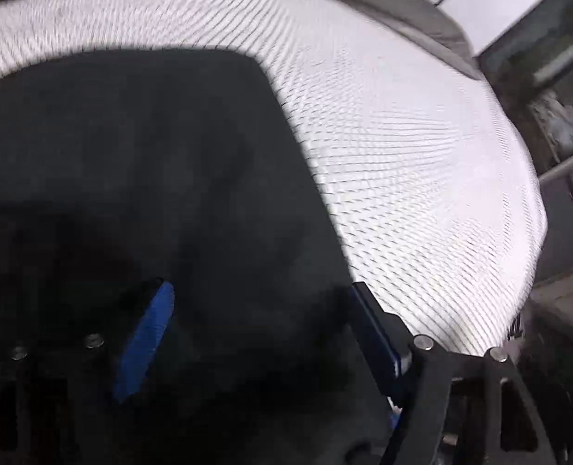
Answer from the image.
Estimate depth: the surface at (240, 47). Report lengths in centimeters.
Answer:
23.4 cm
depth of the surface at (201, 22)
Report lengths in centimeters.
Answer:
22.3 cm
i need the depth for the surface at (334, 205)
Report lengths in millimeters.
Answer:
222 mm
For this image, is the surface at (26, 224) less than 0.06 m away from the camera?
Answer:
nope
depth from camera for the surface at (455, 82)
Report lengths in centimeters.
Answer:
48.6 cm
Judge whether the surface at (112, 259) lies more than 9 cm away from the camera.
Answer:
yep
